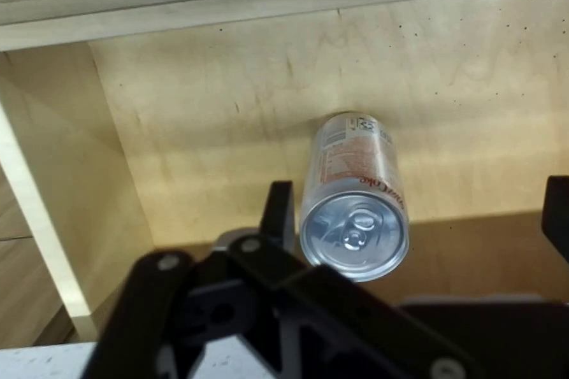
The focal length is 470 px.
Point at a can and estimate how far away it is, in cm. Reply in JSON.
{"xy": [359, 165], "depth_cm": 23.9}
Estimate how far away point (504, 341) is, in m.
0.09
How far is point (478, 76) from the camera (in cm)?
30.0
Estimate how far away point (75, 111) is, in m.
0.28
